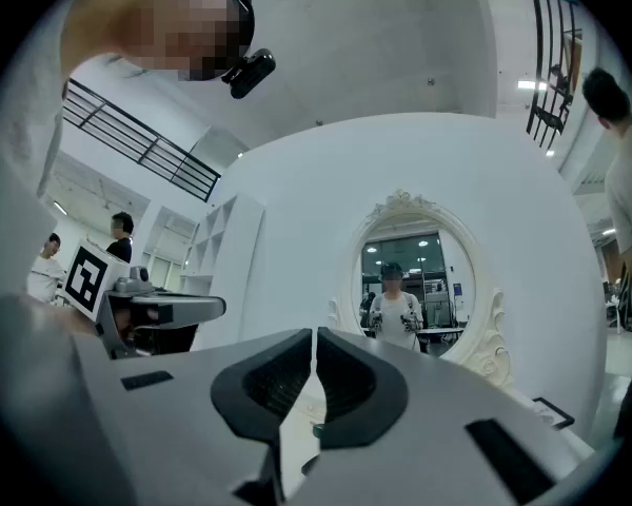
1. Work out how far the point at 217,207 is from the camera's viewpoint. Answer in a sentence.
The estimated depth of the point at 217,207 from the camera is 1.282 m.
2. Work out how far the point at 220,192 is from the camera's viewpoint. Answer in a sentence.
The estimated depth of the point at 220,192 from the camera is 2.305 m.
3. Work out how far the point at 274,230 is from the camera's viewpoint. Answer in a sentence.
The estimated depth of the point at 274,230 from the camera is 1.050 m.
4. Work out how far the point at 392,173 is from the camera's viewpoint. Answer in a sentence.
The estimated depth of the point at 392,173 from the camera is 0.679 m.
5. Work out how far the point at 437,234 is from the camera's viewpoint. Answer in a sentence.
The estimated depth of the point at 437,234 from the camera is 0.516 m.
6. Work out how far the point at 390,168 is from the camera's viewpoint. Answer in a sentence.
The estimated depth of the point at 390,168 from the camera is 0.693 m.
